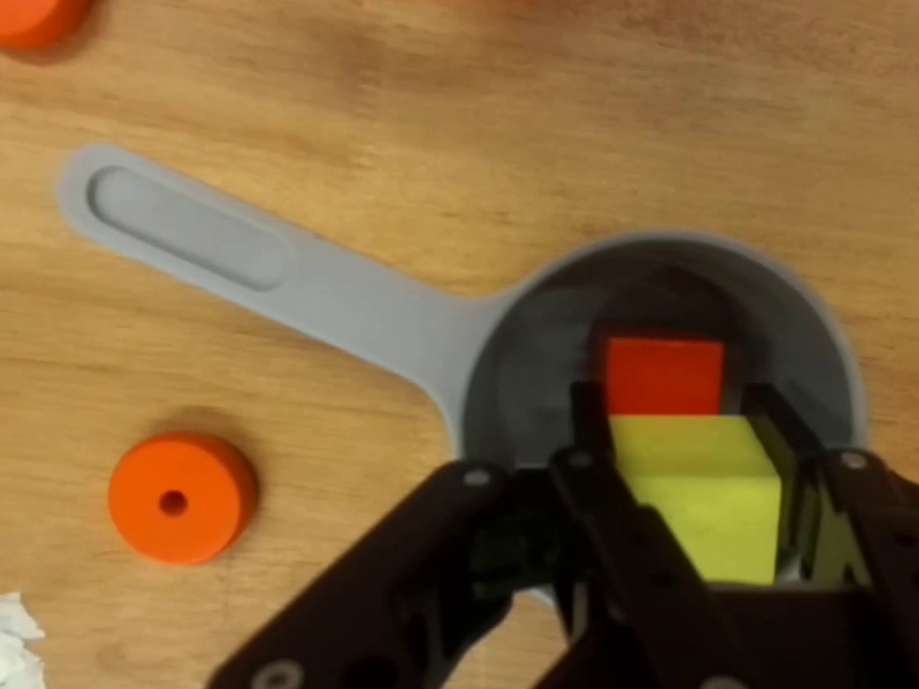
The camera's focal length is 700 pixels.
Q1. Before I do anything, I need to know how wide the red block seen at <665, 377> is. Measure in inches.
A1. 0.7 inches.

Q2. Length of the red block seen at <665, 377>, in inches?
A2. 1.1 inches.

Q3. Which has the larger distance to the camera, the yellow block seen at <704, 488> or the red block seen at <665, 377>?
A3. The red block.

